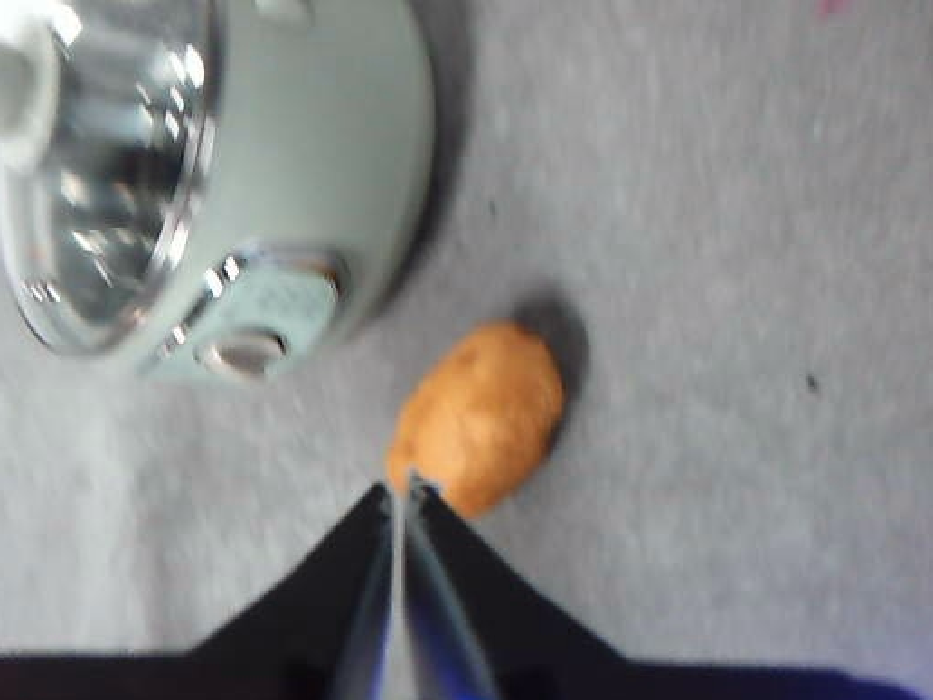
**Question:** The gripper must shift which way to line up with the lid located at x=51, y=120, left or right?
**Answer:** left

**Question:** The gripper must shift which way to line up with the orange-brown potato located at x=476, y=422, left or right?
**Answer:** right

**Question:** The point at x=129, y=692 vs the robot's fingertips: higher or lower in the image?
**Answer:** lower

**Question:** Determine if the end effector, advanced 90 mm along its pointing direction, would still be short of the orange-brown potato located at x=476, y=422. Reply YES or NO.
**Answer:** YES

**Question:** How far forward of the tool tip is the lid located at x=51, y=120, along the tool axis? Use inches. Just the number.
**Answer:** 10.0

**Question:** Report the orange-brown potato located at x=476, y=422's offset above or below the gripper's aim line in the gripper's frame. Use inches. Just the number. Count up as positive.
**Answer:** -3.0

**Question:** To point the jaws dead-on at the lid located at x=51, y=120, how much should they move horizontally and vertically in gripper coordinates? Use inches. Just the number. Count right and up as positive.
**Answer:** (-6.1, 1.3)

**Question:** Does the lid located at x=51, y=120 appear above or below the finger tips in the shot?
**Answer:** above

